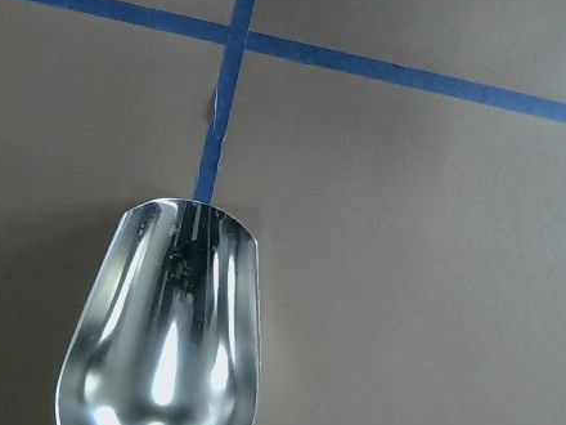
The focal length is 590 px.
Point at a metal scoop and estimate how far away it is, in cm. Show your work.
Pixel: (157, 387)
Endpoints: (63, 365), (258, 383)
Size in pixels = √((258 − 63)² + (383 − 365)²) = 196 px
True size ≈ 9.8 cm
Depth = focal length × true size / size in pixels = 590 × 9.8 / 196 = 29.5 cm
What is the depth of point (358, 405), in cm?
33.8
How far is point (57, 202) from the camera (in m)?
0.32
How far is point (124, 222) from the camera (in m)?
0.30
